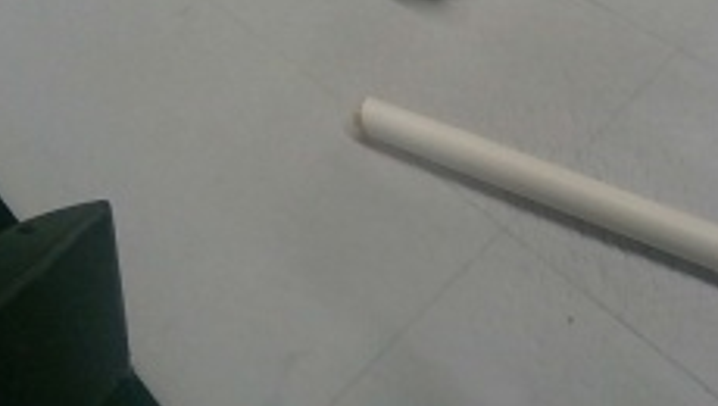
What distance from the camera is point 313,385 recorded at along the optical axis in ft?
0.650

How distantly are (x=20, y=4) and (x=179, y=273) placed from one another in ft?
0.525

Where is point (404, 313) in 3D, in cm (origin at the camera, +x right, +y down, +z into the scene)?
(1.4, 3.3, 20.3)

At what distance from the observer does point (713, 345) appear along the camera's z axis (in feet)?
0.597

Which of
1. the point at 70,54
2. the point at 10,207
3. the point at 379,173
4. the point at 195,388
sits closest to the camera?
the point at 195,388

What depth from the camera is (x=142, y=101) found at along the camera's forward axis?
0.261 m

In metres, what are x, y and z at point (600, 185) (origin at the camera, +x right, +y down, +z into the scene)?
(0.072, -0.005, 0.198)

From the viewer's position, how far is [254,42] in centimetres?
26.5

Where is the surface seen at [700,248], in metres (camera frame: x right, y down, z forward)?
(0.096, 0.013, 0.186)

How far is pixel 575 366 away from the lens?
186 mm

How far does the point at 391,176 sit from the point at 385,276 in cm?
3.5

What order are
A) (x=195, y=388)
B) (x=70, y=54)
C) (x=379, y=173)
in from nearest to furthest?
(x=195, y=388) → (x=379, y=173) → (x=70, y=54)

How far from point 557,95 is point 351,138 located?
0.237ft

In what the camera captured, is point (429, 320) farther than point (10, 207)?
No

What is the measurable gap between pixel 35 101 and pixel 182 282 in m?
0.107

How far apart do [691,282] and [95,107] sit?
0.714 feet

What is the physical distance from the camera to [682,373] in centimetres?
18.0

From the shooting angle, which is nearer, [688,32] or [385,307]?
[385,307]

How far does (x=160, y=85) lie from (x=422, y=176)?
4.37 inches

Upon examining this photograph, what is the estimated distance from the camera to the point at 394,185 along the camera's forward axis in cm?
22.3

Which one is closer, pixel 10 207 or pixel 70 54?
pixel 10 207

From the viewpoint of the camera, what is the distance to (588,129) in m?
0.220

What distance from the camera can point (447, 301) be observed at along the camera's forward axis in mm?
202
